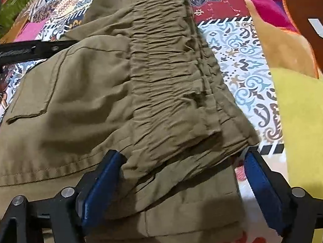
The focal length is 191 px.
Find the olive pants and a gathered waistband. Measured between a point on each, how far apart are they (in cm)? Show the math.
Olive pants: at (114, 98), depth ≈ 13.2 cm
Gathered waistband: at (170, 48), depth ≈ 14.7 cm
Difference across the image ≈ 5.6 cm
Depth difference = 14.7 - 13.2 = 1.5 cm
Straight-line distance = √(difference across the image² + depth difference²) = √(5.6² + 1.5²) = 5.8 cm
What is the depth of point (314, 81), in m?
0.147
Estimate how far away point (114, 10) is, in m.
0.212
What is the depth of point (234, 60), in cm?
17.0
